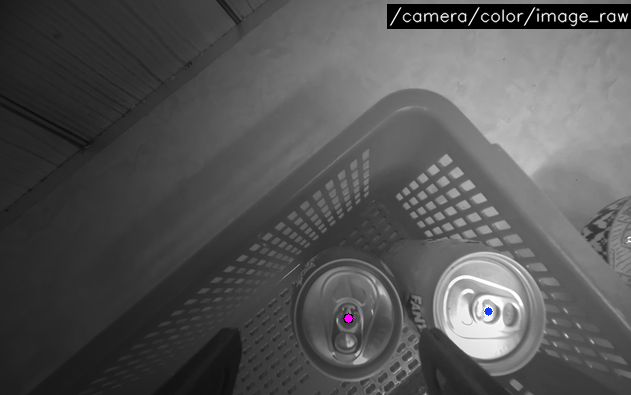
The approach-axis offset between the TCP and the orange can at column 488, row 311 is 0.9 cm.
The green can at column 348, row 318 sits 1.6 cm from the gripper's fingertips.
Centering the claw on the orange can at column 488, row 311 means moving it 7.7 cm to the right and 0.1 cm up.
